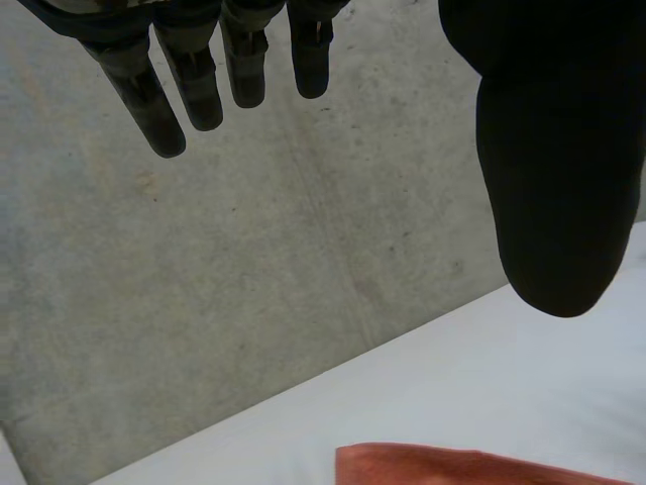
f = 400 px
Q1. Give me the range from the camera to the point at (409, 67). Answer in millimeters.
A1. I'd say 730mm.

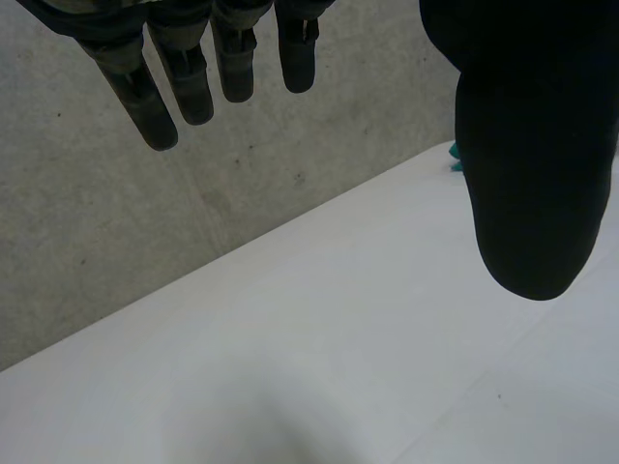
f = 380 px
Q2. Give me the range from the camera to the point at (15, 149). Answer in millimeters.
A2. I'd say 547mm.

